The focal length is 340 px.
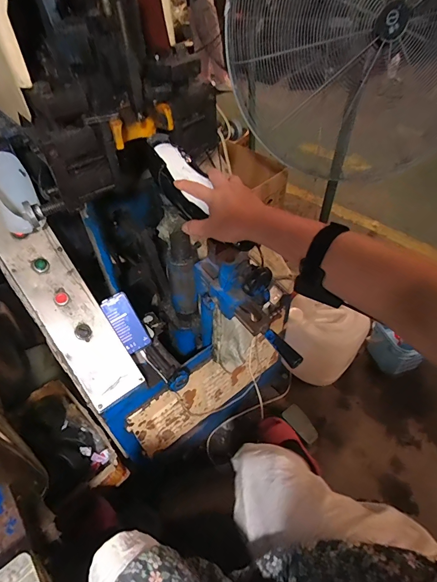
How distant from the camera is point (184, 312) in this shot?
91.2cm

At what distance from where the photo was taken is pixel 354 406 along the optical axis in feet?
4.672

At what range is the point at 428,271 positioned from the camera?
0.368 metres

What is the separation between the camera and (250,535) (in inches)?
23.54

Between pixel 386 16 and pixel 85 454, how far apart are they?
1.355m

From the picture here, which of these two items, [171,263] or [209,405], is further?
[209,405]

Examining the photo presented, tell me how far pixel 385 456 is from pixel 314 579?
1041 mm

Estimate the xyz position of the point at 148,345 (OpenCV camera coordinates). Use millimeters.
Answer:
(-186, 144, 896)

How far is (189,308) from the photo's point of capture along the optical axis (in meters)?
0.903

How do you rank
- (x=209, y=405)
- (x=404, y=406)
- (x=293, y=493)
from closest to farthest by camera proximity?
(x=293, y=493)
(x=209, y=405)
(x=404, y=406)

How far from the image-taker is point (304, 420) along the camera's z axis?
130.3 centimetres

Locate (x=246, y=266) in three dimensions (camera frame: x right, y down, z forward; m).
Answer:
(0.049, -0.043, 0.629)

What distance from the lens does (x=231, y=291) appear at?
0.650 meters

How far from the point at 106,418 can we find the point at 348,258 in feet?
2.171

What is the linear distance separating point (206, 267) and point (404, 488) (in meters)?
1.065

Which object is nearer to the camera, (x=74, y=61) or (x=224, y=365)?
(x=74, y=61)

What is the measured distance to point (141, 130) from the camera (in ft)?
2.277

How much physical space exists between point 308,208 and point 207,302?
208.9 cm

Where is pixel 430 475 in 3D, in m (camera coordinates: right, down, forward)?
(0.771, 0.675, 1.266)

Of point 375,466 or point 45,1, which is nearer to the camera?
point 45,1

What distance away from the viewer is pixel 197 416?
1.096 metres

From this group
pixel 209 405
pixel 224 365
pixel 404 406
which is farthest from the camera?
pixel 404 406

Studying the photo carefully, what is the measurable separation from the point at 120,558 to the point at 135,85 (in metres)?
0.712
